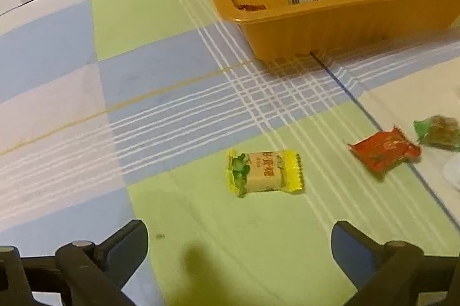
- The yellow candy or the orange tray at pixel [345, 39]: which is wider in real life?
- The orange tray
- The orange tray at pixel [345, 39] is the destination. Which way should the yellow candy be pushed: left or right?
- Right
